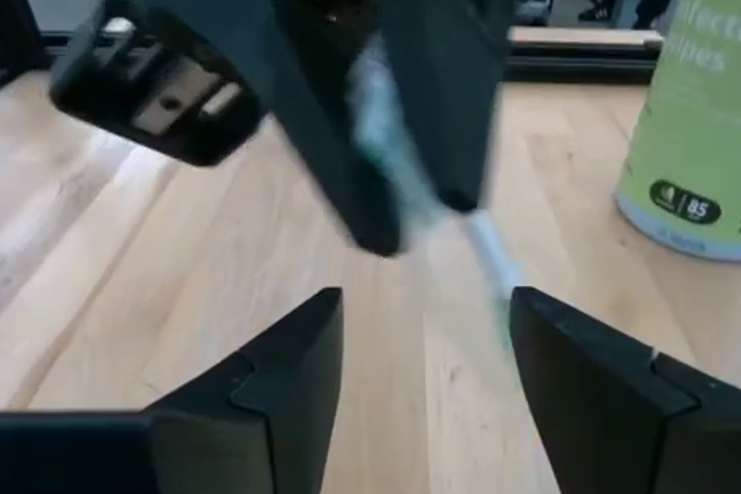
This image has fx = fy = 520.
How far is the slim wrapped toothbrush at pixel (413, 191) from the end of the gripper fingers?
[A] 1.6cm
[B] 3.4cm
[B]
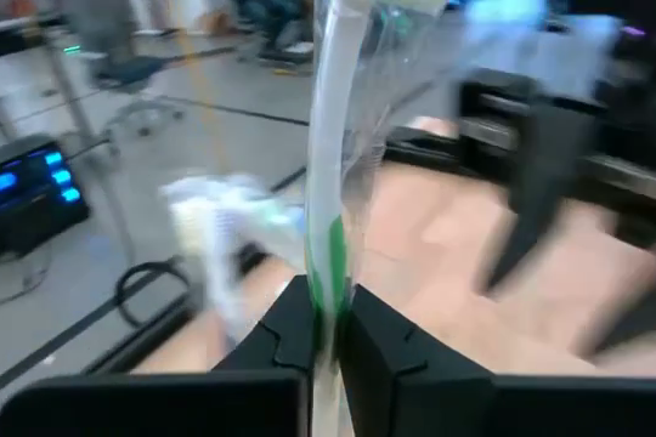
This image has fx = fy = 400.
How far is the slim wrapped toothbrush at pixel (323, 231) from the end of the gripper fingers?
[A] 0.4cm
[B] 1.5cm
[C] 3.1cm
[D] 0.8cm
[C]
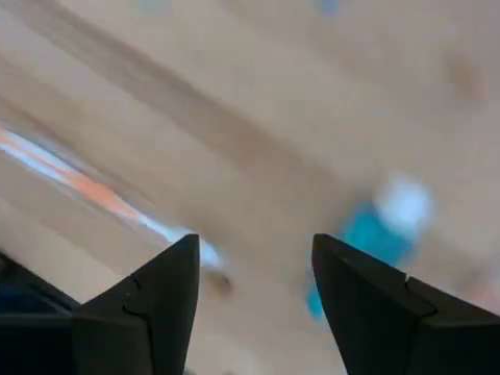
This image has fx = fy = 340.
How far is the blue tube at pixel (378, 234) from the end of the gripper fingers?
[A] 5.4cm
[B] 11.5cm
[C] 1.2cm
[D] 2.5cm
[B]
